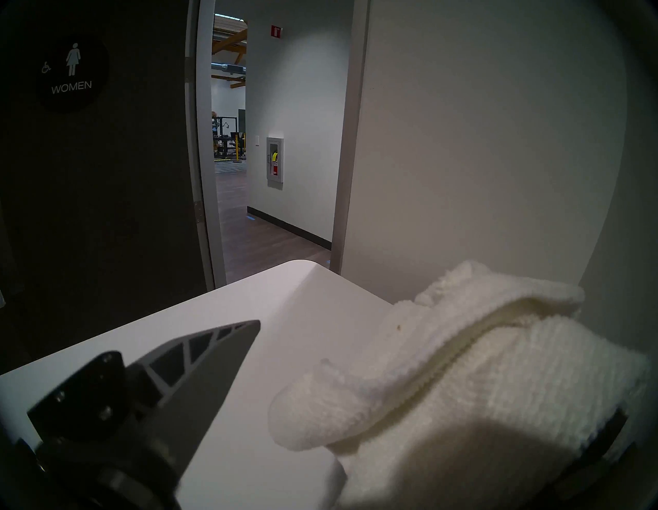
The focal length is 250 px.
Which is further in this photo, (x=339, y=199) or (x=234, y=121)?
(x=234, y=121)

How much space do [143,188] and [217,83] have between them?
176.88 inches

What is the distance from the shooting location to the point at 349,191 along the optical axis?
21.35 inches

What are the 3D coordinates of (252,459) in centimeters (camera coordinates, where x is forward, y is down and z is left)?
(20.3, 18.7, 7.0)

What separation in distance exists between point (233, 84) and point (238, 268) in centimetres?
398.8

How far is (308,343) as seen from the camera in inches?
13.43

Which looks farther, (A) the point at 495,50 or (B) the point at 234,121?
(B) the point at 234,121

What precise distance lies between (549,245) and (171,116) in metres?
1.279

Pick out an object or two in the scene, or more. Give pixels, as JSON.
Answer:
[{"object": "bench", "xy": [250, 355]}]

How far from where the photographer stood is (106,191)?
0.827 m

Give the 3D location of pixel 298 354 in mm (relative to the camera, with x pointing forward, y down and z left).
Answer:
(324, 130, 39)

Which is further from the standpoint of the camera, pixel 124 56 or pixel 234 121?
pixel 234 121

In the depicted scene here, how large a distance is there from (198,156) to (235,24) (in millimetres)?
3388

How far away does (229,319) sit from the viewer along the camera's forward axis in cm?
36.6

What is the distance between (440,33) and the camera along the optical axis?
0.325 metres

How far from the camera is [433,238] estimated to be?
44.0 cm

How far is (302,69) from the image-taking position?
237.0 cm

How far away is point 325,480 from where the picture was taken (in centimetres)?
19.1
